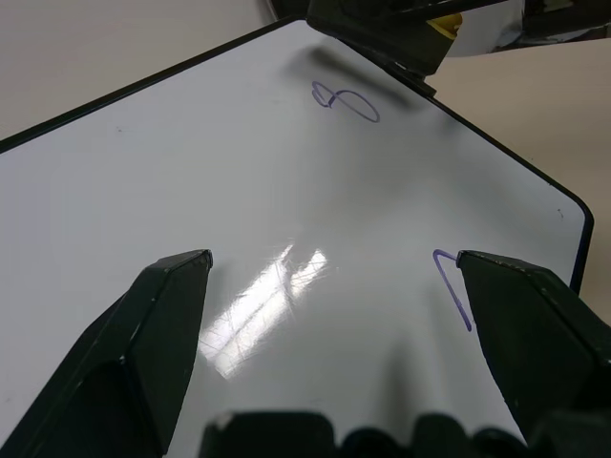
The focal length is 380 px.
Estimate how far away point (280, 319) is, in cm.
11.6
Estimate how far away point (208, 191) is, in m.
0.132
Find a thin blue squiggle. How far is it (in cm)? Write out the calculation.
Position in the image: (317, 86)
Opposite edges: (312, 91), (377, 111)
Span in the image = √((377 − 312)² + (111 − 91)²) = 68 px
True span ≈ 3.5 cm
Distance from the camera = focal length × true span / span in the image = 380 × 3.5 / 68 = 19.6 cm
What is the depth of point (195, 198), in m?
0.129
